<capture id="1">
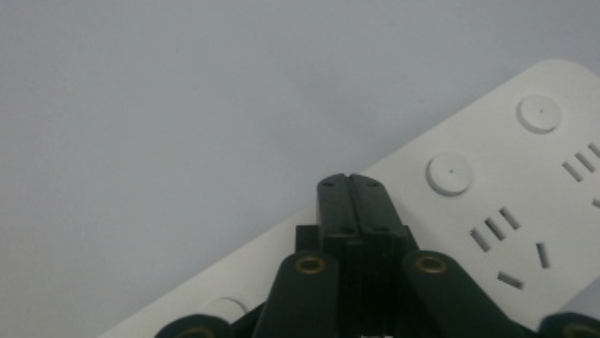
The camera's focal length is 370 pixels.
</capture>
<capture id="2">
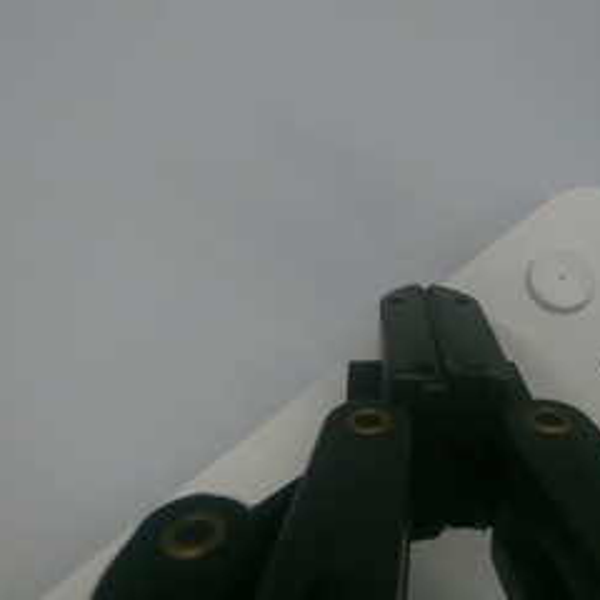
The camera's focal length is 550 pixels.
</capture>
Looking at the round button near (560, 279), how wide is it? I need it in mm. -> 14 millimeters
